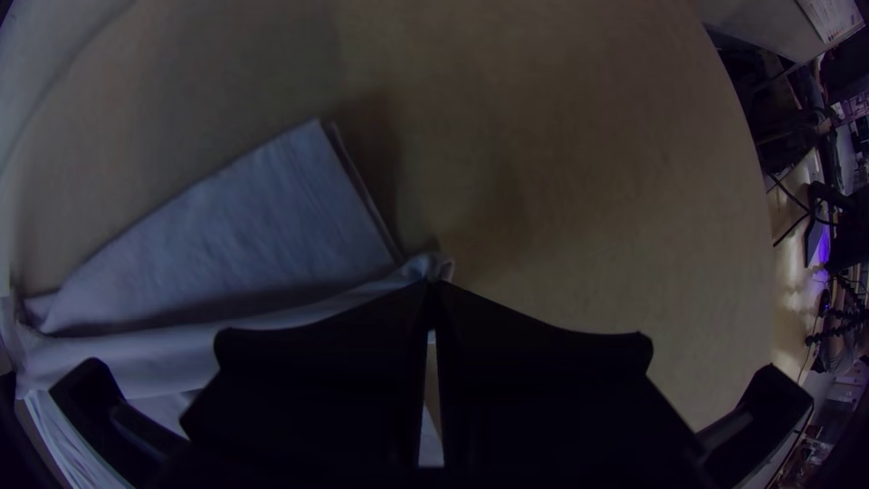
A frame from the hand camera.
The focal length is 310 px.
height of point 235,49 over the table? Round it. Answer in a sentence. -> Relative to the table, the height of point 235,49 is 0in.
